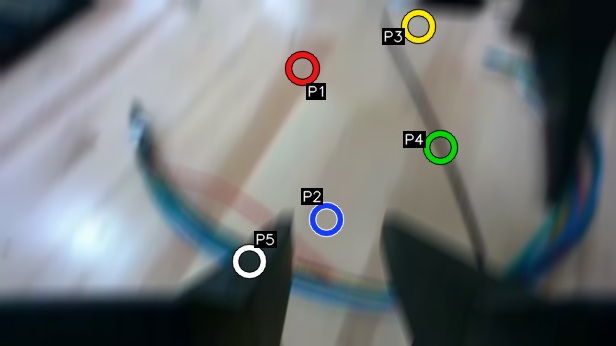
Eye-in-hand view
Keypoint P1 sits 0.28 metres from the camera.
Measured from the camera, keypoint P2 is 0.20 metres away.
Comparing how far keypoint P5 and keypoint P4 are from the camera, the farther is keypoint P4.
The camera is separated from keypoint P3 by 0.29 metres.
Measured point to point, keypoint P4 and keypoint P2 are 0.09 metres apart.
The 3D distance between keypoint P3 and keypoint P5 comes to 0.29 metres.
